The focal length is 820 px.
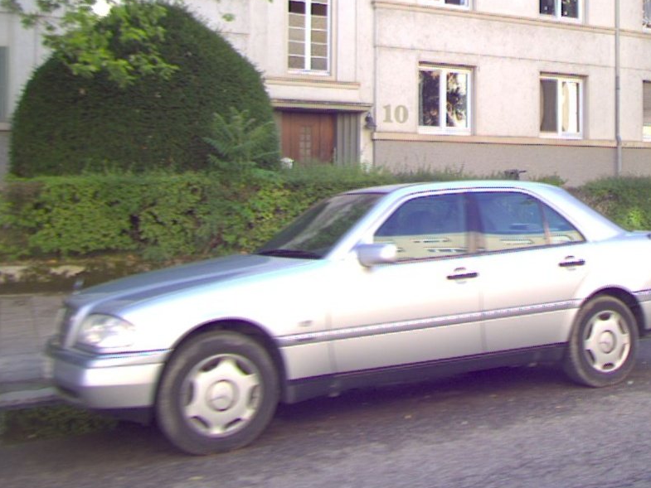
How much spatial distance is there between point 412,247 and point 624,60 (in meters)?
18.8

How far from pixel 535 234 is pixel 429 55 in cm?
1496

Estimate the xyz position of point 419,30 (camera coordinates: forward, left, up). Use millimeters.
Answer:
(19257, -2238, 4929)

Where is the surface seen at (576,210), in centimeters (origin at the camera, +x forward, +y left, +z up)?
(559, -177, 21)

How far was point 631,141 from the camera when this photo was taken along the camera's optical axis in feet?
71.7

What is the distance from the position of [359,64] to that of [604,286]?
13954 mm

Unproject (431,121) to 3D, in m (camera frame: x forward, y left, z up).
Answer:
(19.84, -2.60, 2.88)

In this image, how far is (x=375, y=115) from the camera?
1906cm

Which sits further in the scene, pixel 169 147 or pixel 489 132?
pixel 489 132

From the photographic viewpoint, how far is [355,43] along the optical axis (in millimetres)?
18886

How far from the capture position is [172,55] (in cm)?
1145

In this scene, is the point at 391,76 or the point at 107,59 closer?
the point at 107,59

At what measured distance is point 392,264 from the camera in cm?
496

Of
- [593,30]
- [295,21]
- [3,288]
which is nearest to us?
[3,288]

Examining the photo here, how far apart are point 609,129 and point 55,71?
49.7 feet

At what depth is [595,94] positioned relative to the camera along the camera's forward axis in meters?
21.3

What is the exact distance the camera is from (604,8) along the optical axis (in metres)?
21.2

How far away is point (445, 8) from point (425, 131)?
3008 millimetres

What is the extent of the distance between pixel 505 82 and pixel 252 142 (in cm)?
1037

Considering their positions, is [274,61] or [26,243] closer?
[26,243]

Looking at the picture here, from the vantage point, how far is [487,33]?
65.3ft

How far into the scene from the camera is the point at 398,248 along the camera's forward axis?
5022 mm

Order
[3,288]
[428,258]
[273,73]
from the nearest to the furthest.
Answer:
[428,258], [3,288], [273,73]
